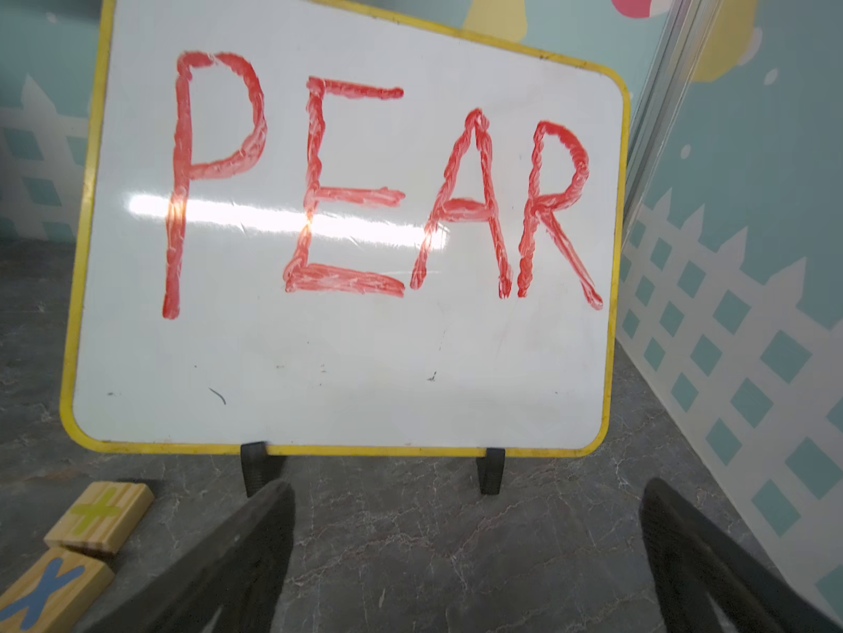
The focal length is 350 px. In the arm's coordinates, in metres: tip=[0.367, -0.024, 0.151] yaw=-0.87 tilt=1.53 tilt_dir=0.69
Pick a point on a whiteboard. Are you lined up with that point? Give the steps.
Whiteboard: at (442, 367)
Going straight down, the gripper lands: below the image
Gap right in the image ≈ -0.010 m
Gap up in the image ≈ 0.142 m
Image right, in the arm's axes = (cos(yaw), sin(yaw)) = (cos(-0.87), sin(-0.87)) = (0.645, -0.764)
Image up, in the arm's axes = (-sin(yaw), cos(yaw)) = (0.764, 0.645)
Move = gap right × image right + gap up × image up = -0.010 × (0.645, -0.764) + 0.142 × (0.764, 0.645) = (0.102, 0.099) m
Goal = tip + move = (0.367, -0.024) + (0.102, 0.099) = (0.469, 0.075) m
Length of the move = √(0.102² + 0.099²) = 0.142 m
Lined up (within 0.02 m)? 0.142 ≥ 0.02, so no
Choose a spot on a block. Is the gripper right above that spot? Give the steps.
Block: at (94, 528)
Going straight down, the gripper lands: below the image
Gap right in the image ≈ -0.182 m
Gap up in the image ≈ 0.051 m
Image right, in the arm's axes = (cos(yaw), sin(yaw)) = (cos(-0.87), sin(-0.87)) = (0.645, -0.764)
Image up, in the arm's axes = (-sin(yaw), cos(yaw)) = (0.764, 0.645)
Move = gap right × image right + gap up × image up = -0.182 × (0.645, -0.764) + 0.051 × (0.764, 0.645) = (-0.078, 0.172) m
Goal = tip + move = (0.367, -0.024) + (-0.078, 0.172) = (0.289, 0.148) m
Length of the move = √((-0.078)² + 0.172²) = 0.189 m
Lined up (within 0.02 m)? 0.189 ≥ 0.02, so no
